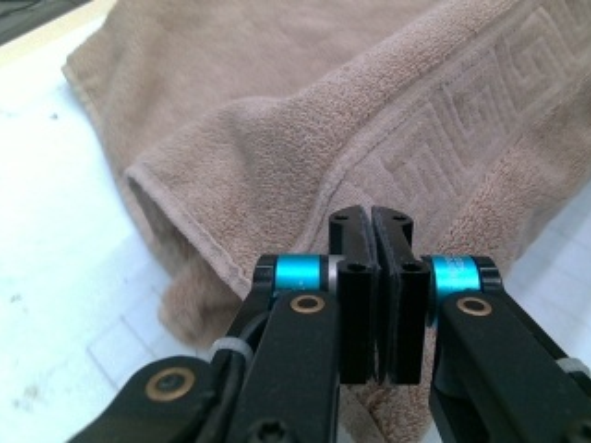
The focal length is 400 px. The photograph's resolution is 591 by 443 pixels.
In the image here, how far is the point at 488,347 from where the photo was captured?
60 mm

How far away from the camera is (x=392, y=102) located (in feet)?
0.484

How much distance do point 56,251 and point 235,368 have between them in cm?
20.8

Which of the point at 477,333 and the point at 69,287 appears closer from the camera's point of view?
the point at 477,333

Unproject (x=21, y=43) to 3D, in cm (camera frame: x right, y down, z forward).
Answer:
(-23.6, -15.5, 36.7)

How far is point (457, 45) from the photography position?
158 mm

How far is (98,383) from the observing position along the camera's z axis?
188 millimetres

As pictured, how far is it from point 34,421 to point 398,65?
0.701ft

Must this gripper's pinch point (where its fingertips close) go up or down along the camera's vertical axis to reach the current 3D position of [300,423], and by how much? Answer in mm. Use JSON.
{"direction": "down", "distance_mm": 17}

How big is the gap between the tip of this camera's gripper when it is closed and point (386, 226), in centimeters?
1.8

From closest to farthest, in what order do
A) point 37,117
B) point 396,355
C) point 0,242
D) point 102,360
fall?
point 396,355
point 102,360
point 0,242
point 37,117

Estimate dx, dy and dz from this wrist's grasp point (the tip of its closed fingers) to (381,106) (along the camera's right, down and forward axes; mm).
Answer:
(13, -50, 33)

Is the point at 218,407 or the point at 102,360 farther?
the point at 102,360

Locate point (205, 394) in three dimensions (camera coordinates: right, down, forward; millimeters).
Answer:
(-12, 24, 57)

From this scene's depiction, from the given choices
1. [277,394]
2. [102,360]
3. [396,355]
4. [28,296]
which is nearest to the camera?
[277,394]

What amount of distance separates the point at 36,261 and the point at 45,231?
0.019m

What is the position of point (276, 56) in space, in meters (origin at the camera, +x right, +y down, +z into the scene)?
(-0.014, -0.126, 0.308)

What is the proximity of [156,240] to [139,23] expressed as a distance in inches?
7.04

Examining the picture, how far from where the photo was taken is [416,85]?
0.152m

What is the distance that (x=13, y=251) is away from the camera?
23.7 cm

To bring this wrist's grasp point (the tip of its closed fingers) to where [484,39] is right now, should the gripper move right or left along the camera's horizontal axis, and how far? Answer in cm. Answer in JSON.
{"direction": "right", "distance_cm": 6.0}

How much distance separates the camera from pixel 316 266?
0.086 meters

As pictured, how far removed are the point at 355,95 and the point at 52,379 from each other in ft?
0.603

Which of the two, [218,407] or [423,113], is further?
[423,113]

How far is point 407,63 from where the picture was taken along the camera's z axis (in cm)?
15.1

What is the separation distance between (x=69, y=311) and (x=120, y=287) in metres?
0.026

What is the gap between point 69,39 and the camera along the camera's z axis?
0.360 meters
